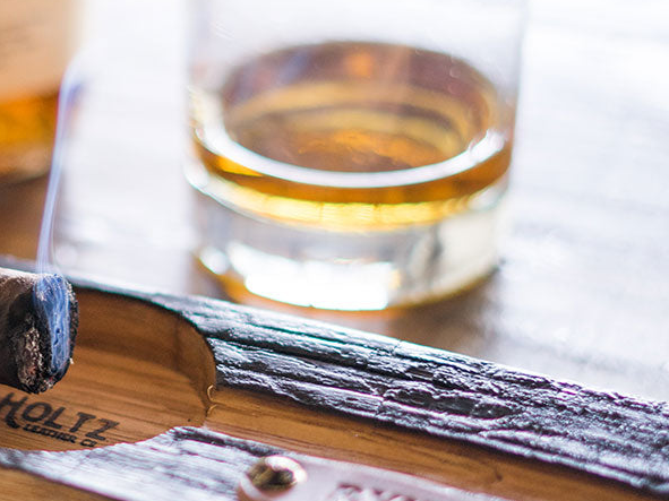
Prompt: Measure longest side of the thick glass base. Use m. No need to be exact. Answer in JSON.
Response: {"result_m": 0.07}

